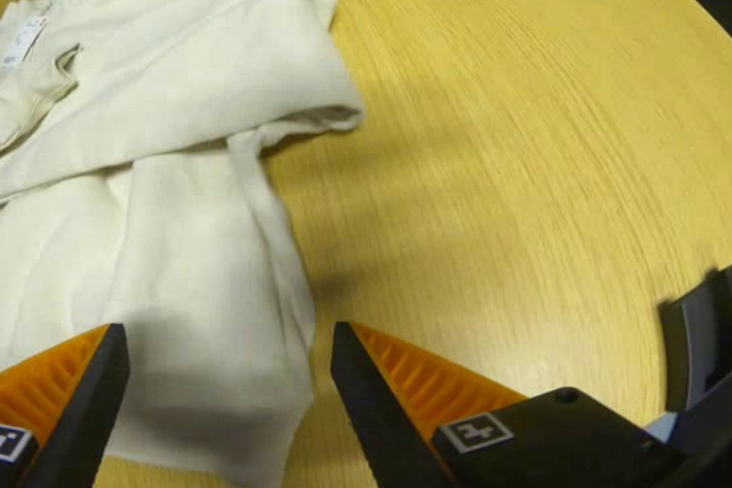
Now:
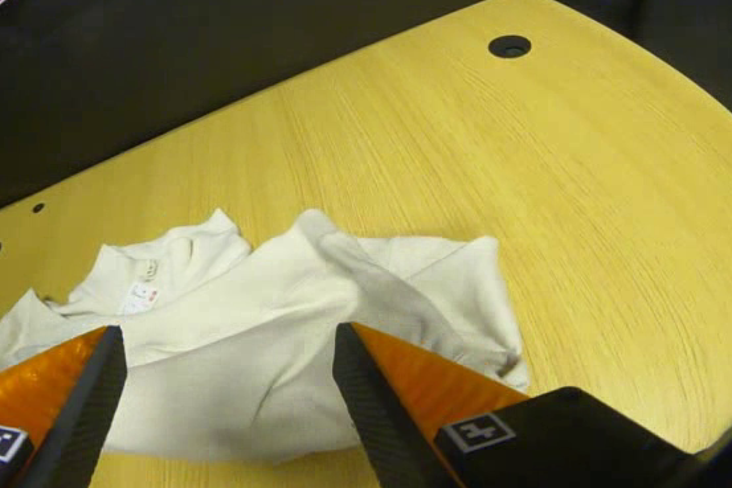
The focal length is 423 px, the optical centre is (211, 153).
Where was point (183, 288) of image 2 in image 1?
[67, 12]
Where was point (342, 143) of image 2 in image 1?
out of view
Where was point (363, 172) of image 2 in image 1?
out of view
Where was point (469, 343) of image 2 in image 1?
out of view
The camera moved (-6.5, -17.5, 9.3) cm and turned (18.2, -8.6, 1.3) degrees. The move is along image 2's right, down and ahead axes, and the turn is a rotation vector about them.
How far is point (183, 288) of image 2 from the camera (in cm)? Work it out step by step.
In image 1: (67, 12)
Lens distortion: too large to triangulate
Estimated depth ≈ 38.4 cm
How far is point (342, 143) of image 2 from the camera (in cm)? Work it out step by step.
In image 1: out of view, so can't triangulate
Estimated depth ≈ 44.9 cm
